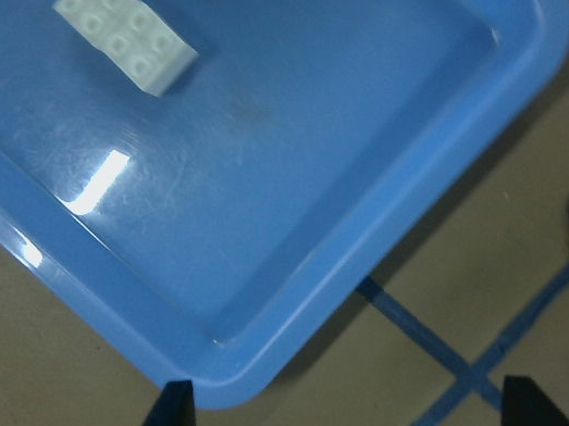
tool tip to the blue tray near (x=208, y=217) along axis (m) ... 0.117
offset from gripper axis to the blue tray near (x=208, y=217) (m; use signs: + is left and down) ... (+0.066, -0.039)
